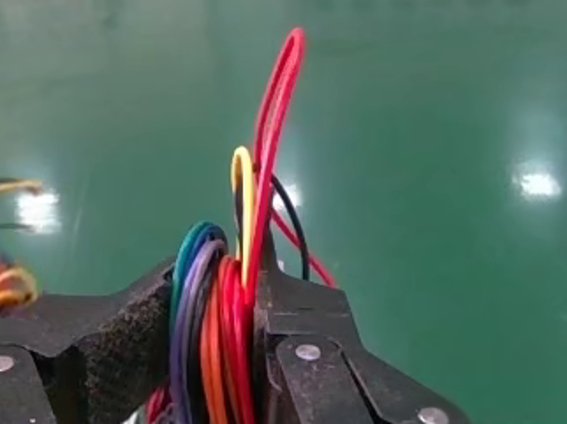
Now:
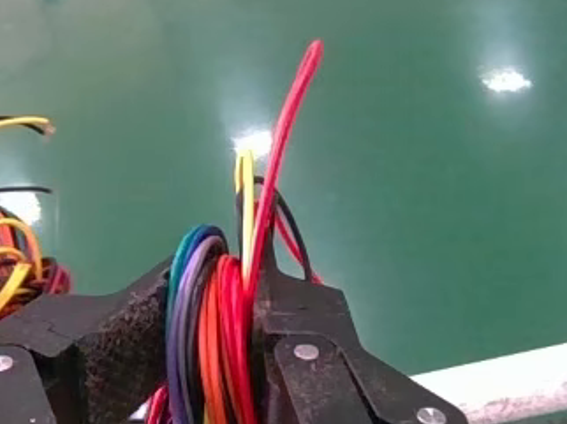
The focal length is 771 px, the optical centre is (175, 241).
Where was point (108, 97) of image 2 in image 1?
[150, 126]
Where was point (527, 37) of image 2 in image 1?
[560, 151]
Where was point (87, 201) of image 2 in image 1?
[110, 222]
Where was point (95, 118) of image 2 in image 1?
[134, 144]
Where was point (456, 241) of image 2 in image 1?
[455, 332]
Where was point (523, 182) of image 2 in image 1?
[531, 287]
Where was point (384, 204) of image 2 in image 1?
[393, 282]
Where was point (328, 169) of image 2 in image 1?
[346, 238]
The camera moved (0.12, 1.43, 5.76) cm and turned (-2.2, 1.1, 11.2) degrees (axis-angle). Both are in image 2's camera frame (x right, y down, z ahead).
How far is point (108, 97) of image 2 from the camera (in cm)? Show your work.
In image 1: (150, 126)
Lens distortion: small
With the camera's turn undone = (150, 126) rotated by (2.2, -1.1, -11.2) degrees = (110, 104)
Parallax in y = 104 - 97 = 7 px, too small to triangulate
Estimated depth: about 243.5 cm
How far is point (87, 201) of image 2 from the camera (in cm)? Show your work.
In image 1: (110, 222)
Lens distortion: small
With the camera's turn undone = (110, 222) rotated by (2.2, -1.1, -11.2) degrees = (90, 207)
Parallax in y = 207 - 201 = 6 px, too small to triangulate
Estimated depth: about 207.4 cm
